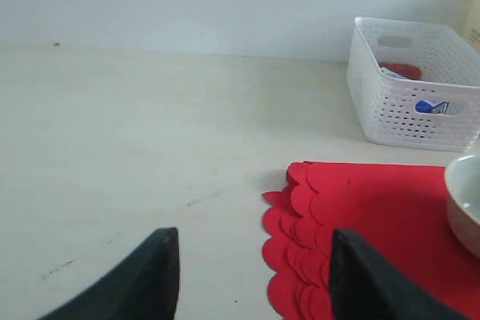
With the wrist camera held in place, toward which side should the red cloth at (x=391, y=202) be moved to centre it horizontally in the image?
Left.
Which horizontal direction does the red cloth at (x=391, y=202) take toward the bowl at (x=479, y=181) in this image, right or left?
Right.
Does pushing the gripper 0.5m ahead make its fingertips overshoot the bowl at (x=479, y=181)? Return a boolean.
True
